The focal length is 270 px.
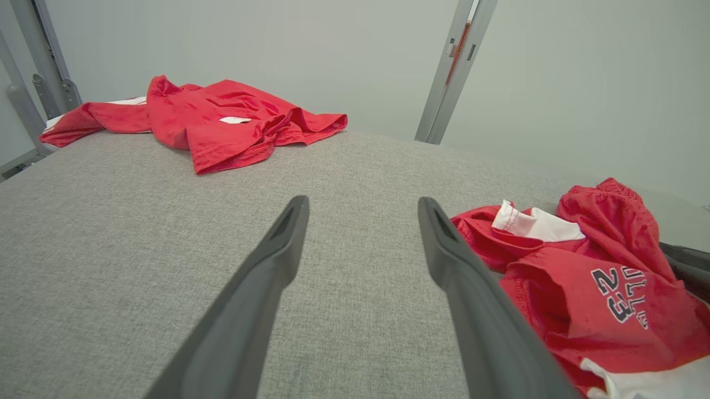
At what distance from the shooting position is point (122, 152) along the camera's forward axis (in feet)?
0.940

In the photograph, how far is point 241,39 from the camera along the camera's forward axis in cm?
63.4

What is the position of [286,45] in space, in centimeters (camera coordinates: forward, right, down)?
(63.6, -16.1, -34.3)

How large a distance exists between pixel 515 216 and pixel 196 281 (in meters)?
0.254

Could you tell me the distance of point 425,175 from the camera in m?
0.337

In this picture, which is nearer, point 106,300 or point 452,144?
point 106,300

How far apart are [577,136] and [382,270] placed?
0.795 m

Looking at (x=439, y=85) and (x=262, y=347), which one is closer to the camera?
(x=262, y=347)

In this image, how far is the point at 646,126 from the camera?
2.233 feet

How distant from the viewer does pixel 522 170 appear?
16.07 inches

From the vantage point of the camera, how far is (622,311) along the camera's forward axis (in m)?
0.177

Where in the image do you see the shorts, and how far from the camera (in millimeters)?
(599, 288), 178 millimeters

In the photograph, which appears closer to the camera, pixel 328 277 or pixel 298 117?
pixel 328 277

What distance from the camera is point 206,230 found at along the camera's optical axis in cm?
21.5

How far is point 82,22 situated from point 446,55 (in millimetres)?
892

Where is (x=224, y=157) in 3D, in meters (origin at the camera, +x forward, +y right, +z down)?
(0.274, -0.132, -0.033)

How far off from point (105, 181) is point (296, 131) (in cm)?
19.9

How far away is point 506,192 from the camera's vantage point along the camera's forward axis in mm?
340
